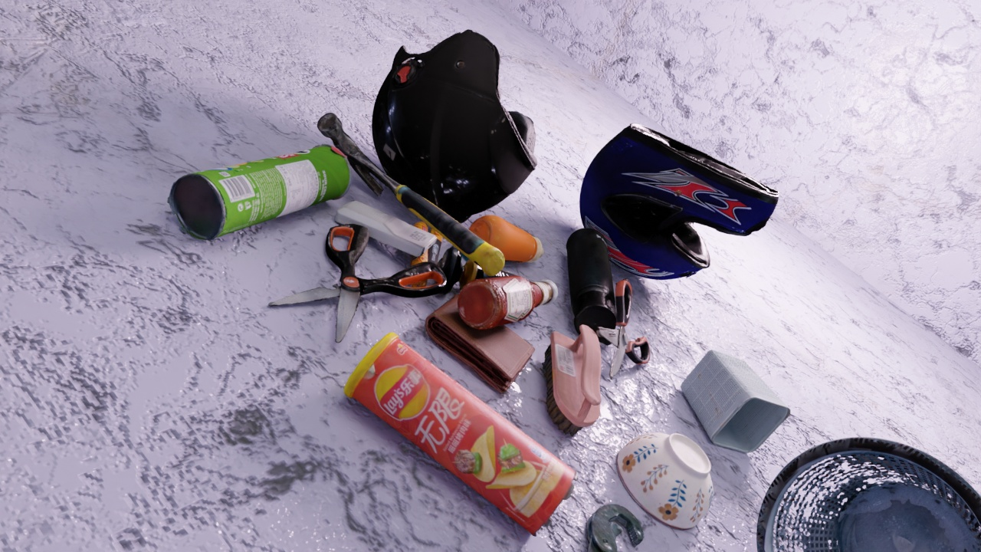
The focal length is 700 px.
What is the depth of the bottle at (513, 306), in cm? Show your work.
Edges: (457, 308), (558, 293)
Physical size parallel to the image plane ≈ 12.5 cm
Size in the image = sqrt((558 - 457)^2 + (308 - 293)^2) = 102 px
Depth = focal length * physical size / size in the image = 700 * 12.5 / 102 = 85.8 cm
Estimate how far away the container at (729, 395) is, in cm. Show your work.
Edges: (694, 367), (767, 439)
Physical size parallel to the image plane ≈ 14.2 cm
Size in the image = sqrt((767 - 694)^2 + (439 - 367)^2) = 103 px
Depth = focal length * physical size / size in the image = 700 * 14.2 / 103 = 96.5 cm
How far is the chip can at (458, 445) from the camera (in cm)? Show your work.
Edges: (360, 359), (556, 508)
Physical size parallel to the image plane ≈ 22.3 cm
Size in the image = sqrt((556 - 360)^2 + (508 - 359)^2) = 246 px
Depth = focal length * physical size / size in the image = 700 * 22.3 / 246 = 63.5 cm
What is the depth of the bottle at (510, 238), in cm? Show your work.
Edges: (474, 220), (538, 258)
Physical size parallel to the image plane ≈ 11.0 cm
Size in the image = sqrt((538 - 474)^2 + (258 - 220)^2) = 74 px
Depth = focal length * physical size / size in the image = 700 * 11.0 / 74 = 104.1 cm
